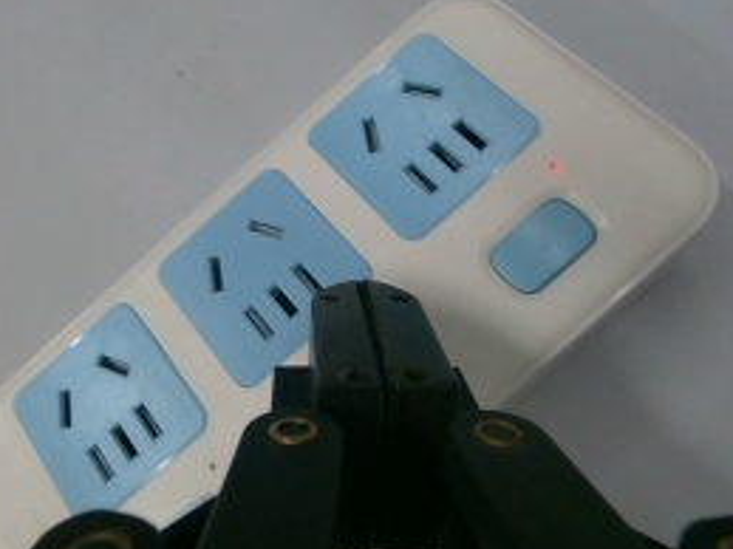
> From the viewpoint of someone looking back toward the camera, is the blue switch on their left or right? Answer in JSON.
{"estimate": "left"}
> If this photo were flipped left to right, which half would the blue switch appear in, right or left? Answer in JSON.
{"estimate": "left"}
